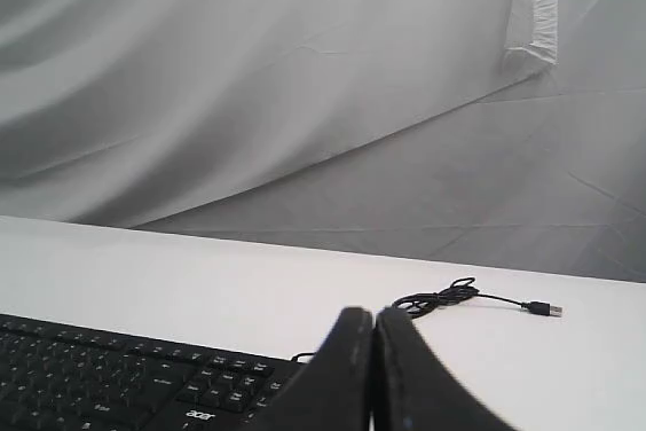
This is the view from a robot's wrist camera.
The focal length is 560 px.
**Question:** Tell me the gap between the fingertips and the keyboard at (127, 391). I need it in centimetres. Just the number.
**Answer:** 38.3

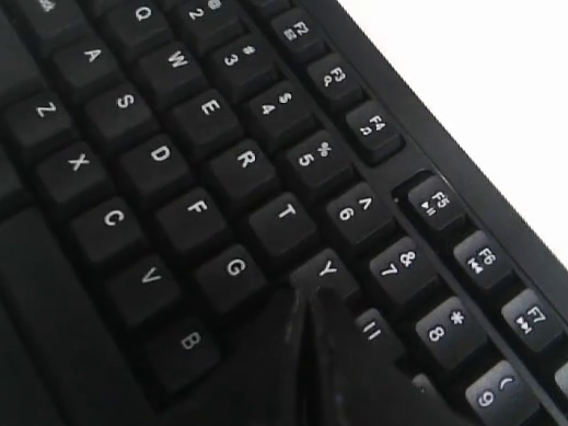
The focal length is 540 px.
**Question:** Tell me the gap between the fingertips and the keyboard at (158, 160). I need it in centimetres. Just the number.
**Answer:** 6.6

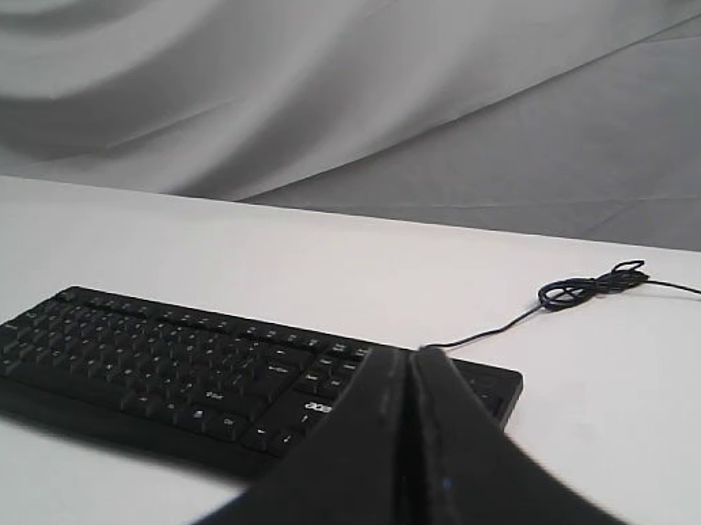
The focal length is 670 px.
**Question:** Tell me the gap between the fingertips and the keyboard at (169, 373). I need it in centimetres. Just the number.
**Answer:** 40.1

